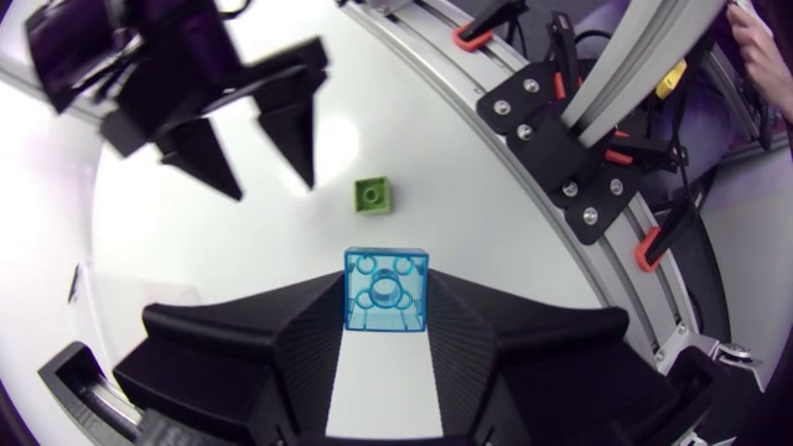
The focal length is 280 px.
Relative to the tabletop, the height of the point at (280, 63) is 6.5 inches.
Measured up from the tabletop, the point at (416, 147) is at 0.0 inches.
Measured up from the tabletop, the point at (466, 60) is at 1.6 inches.
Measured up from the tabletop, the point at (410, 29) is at 1.3 inches.
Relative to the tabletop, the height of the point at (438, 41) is 1.6 inches.
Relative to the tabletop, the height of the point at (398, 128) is 0.0 inches.
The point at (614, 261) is 1.3 inches above the tabletop.
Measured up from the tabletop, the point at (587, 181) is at 1.9 inches.
